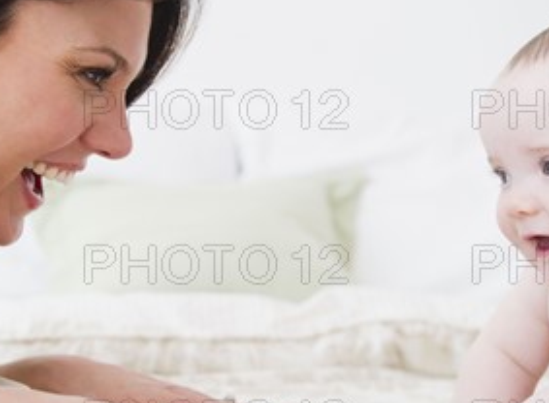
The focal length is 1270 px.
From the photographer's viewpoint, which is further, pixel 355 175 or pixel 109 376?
pixel 355 175

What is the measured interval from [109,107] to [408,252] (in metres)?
1.43

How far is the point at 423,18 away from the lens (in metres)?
3.06

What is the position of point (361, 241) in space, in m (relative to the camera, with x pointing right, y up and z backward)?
(0.18, -0.08, -2.63)

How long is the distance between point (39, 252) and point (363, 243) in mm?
663

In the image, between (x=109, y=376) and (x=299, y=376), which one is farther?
(x=299, y=376)

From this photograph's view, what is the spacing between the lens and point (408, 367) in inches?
70.7

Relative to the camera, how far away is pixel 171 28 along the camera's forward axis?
54.9 inches

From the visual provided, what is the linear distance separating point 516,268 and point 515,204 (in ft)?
4.49

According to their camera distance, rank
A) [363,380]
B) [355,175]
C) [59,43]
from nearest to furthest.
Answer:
[59,43] < [363,380] < [355,175]

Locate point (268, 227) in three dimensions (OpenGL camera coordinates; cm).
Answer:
(-1, -5, -235)

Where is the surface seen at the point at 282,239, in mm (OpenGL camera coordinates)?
(14, -70, -2342)

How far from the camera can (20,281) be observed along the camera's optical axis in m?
2.51

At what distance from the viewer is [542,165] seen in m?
1.12

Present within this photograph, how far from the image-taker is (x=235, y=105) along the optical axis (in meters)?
3.00

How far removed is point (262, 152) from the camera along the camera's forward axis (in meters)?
2.82

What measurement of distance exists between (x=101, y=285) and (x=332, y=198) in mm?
644

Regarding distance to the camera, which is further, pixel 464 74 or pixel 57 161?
pixel 464 74

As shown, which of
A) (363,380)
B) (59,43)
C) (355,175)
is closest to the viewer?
(59,43)

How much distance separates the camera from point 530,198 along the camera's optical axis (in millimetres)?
1122

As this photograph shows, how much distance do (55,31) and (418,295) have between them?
36.2 inches

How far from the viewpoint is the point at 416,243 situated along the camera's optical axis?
260cm

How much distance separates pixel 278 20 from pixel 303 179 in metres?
0.61
